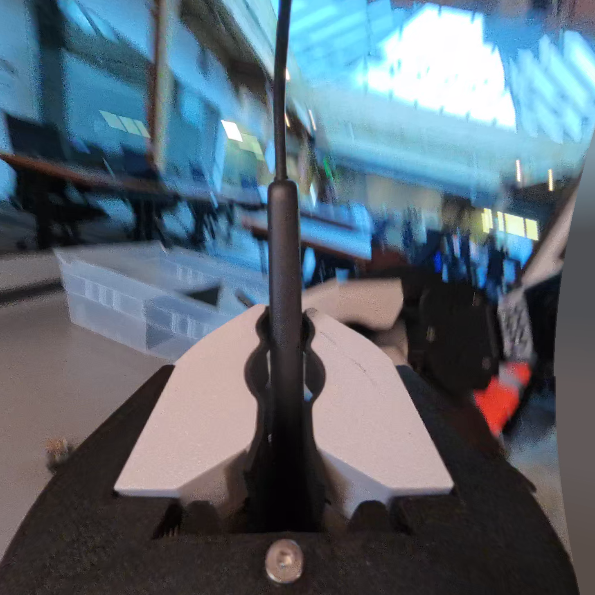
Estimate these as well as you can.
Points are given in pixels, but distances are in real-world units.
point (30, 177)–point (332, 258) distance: 2.2m
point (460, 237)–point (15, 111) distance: 6.2m
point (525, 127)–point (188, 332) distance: 6.4m
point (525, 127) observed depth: 5.2m
